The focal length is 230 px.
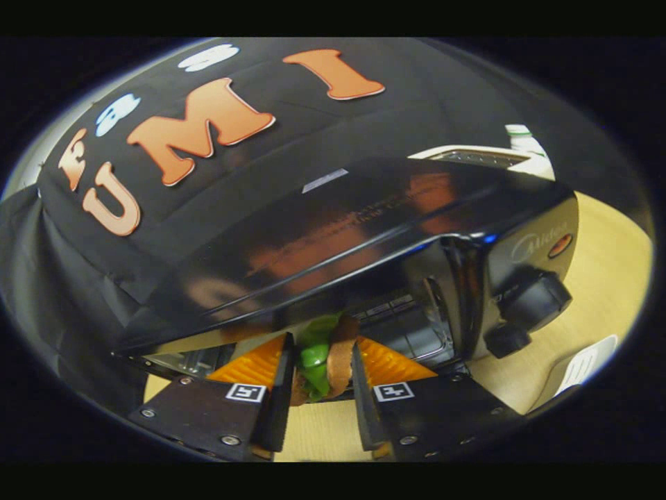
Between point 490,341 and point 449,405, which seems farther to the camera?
point 490,341

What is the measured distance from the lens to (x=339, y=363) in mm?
109

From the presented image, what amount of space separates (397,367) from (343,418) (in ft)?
0.57

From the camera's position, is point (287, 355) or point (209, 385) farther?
point (287, 355)

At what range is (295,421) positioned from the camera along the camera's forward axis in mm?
201

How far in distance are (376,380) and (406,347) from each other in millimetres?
124

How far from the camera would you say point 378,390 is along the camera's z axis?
6.9 cm

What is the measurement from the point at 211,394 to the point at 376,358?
3.17 inches

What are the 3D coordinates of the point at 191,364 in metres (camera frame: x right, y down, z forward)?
(-0.193, 0.180, 0.229)

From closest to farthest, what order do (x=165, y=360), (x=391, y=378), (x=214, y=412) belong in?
(x=214, y=412) → (x=391, y=378) → (x=165, y=360)

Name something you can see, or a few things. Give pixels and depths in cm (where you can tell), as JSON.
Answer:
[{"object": "food", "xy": [323, 357], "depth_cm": 11.2}, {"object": "glossy black toaster oven", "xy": [358, 236]}, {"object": "white appliance", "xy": [483, 159]}]

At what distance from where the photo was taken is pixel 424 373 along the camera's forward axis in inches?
3.30

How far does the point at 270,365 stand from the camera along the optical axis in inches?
3.83

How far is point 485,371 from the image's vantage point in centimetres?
15.2

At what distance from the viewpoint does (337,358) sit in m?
0.11

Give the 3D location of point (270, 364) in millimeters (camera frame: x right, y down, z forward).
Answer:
(-31, 66, 98)

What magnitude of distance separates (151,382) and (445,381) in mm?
868

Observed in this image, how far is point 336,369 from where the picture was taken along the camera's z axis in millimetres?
108
